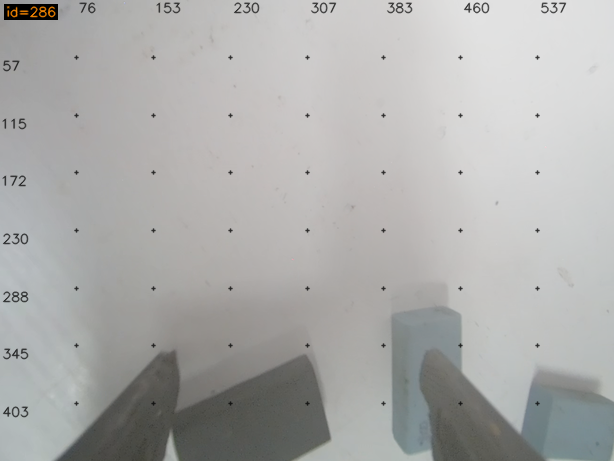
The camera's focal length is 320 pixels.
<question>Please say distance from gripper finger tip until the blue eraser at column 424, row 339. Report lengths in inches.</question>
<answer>1.9 in.</answer>
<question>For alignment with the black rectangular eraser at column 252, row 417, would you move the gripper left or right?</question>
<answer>Left.</answer>
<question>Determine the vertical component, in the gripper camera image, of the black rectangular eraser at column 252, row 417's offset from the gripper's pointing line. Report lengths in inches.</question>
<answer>0.6 in down.</answer>
